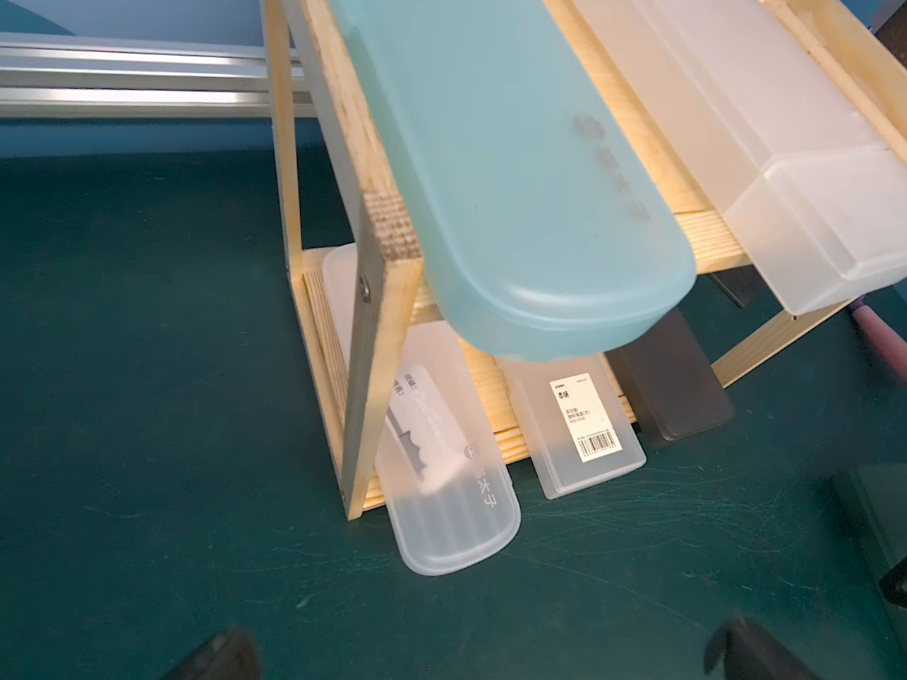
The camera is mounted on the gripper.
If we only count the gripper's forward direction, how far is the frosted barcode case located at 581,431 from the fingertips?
186 mm

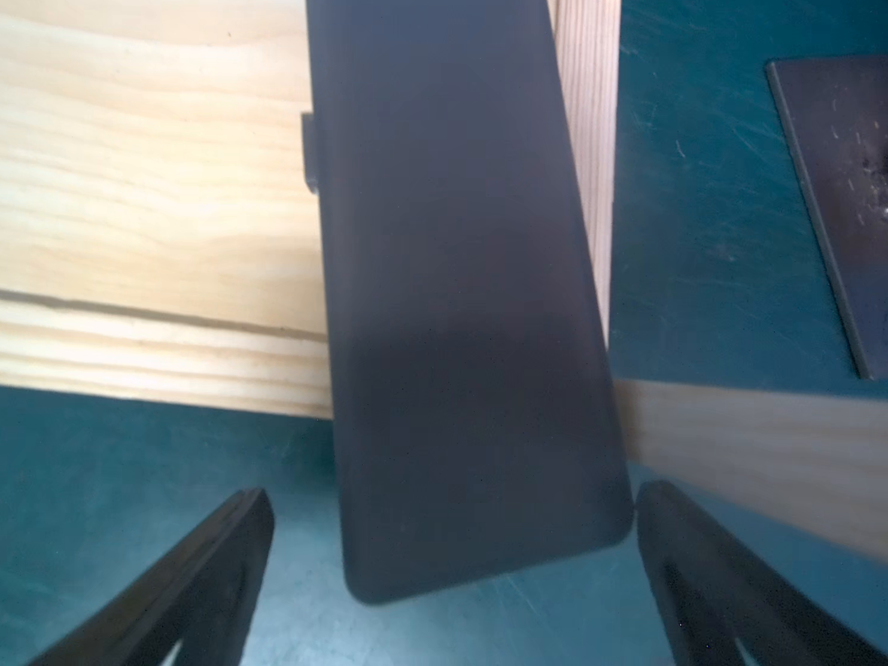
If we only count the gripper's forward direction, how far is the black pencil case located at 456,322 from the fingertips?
28 mm

